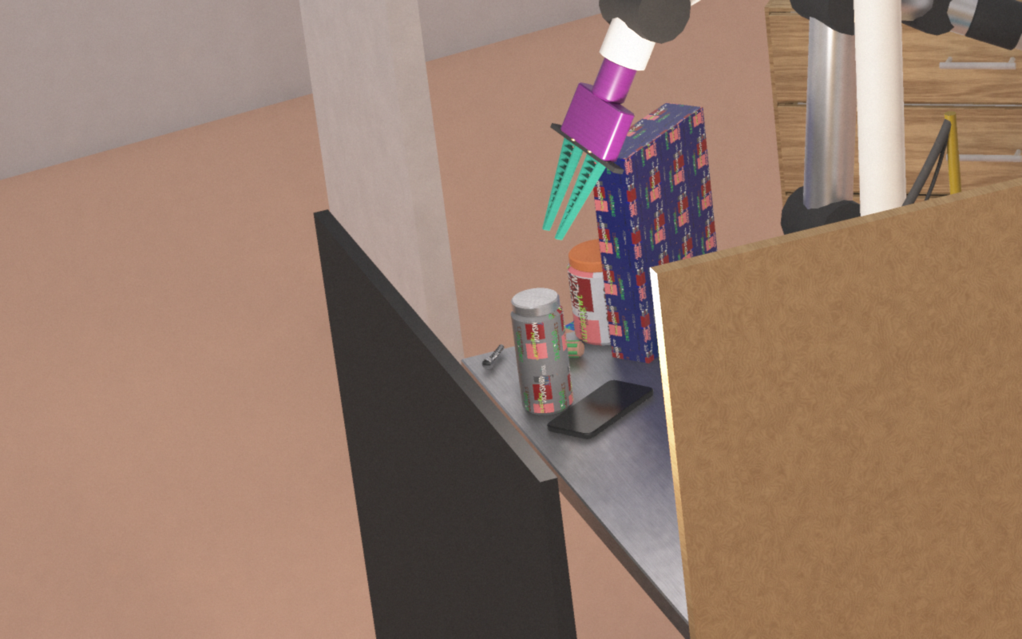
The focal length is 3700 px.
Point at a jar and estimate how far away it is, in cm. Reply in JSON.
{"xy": [541, 351], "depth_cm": 467.8}
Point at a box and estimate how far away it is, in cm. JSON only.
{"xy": [651, 219], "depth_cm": 478.1}
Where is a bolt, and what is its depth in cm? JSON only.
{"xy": [490, 359], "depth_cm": 486.3}
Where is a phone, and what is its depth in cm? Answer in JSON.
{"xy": [600, 409], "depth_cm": 469.8}
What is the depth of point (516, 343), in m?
4.692
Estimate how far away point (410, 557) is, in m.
4.700
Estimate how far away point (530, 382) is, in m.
4.700
